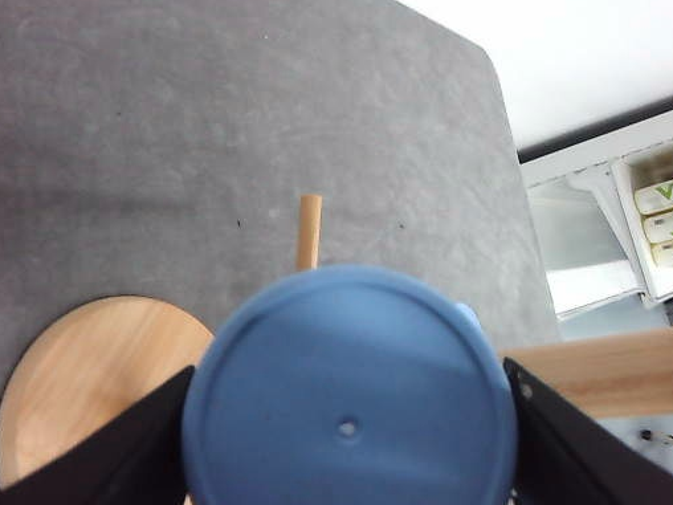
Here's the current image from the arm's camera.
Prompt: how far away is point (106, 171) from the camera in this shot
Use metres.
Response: I'd say 0.386 m.

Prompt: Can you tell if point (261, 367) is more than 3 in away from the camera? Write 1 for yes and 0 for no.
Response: 1

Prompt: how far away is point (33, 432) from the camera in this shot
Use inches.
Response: Point (33, 432) sits about 12.2 in away.

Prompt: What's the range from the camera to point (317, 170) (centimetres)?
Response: Approximately 54.8 cm.

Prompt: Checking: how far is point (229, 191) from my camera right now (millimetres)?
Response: About 461 mm from the camera.

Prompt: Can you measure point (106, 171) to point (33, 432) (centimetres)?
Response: About 16.1 cm.

